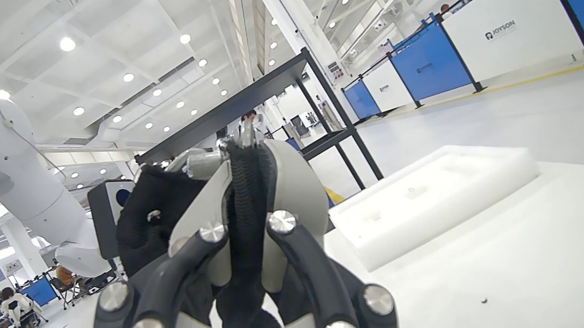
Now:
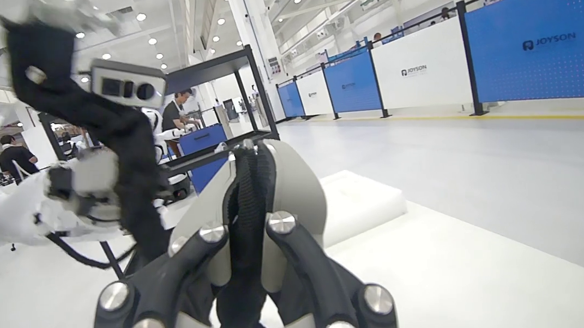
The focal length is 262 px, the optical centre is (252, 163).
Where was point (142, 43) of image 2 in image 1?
[208, 85]
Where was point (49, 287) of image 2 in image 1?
hidden
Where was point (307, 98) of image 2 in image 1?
[379, 93]
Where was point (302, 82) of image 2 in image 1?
[369, 78]
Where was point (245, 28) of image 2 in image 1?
[297, 43]
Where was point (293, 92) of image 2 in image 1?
[361, 91]
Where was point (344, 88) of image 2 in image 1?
[420, 72]
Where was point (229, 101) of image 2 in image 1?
[296, 117]
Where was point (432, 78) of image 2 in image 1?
[524, 33]
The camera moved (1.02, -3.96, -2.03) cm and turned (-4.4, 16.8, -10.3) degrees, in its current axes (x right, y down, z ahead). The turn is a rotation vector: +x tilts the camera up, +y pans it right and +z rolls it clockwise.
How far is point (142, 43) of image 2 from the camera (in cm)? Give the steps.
In image 1: (208, 85)
Lens distortion: small
Without the rotation = (208, 85) rotated by (4.4, -16.8, 10.3) degrees = (139, 39)
Parallax in y = 39 − 43 = -4 px, too small to triangulate
Depth by eye ≈ 643.7 cm
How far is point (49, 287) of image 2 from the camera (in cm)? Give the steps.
In image 1: hidden, so can't triangulate
Depth by eye ≈ 202.3 cm
